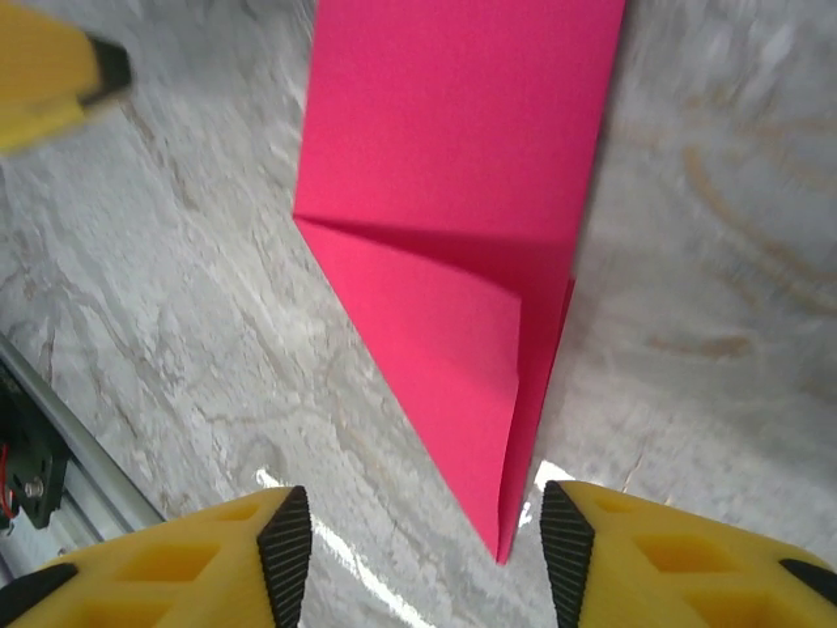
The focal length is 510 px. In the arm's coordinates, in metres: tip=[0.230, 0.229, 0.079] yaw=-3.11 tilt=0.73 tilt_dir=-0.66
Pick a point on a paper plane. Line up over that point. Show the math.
Paper plane: at (458, 223)
Going straight down, the gripper lands at: (557, 432)
Offset right in the picture ≈ -0.025 m
Offset up in the picture ≈ 0.063 m
Picture right, in the arm's axes = (cos(yaw), sin(yaw)) = (cos(-3.11), sin(-3.11)) = (-1.000, -0.032)
Picture up, in the arm's axes = (-sin(yaw), cos(yaw)) = (0.032, -1.000)
Move = offset right × picture right + offset up × picture up = -0.025 × (-1.000, -0.032) + 0.063 × (0.032, -1.000) = (0.027, -0.062) m
New position = tip + move = (0.230, 0.229) + (0.027, -0.062) = (0.257, 0.167) m
Distance to move = √(0.027² + (-0.062)²) = 0.068 m
Lined up before the move (within 0.02 m)? 0.068 ≥ 0.02, so no
